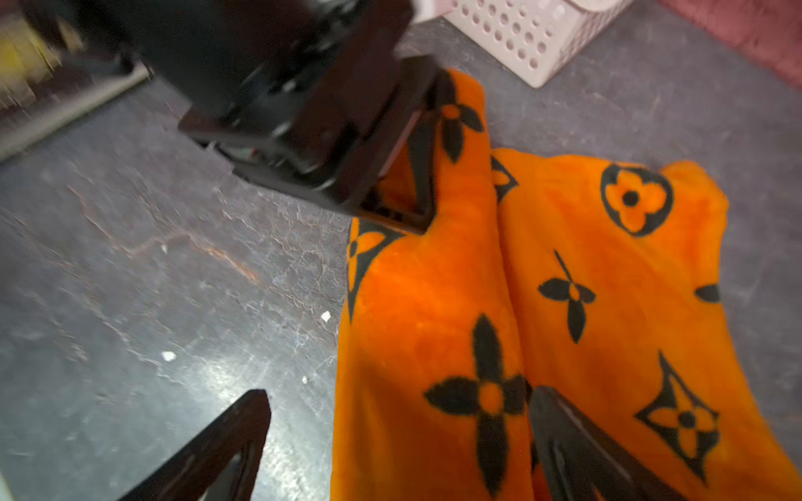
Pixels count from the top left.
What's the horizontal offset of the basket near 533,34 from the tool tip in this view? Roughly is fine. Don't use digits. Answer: Right five inches.
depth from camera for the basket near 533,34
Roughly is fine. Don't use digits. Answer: Ten inches.
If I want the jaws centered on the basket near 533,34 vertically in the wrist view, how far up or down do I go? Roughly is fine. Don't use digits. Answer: Up five inches.
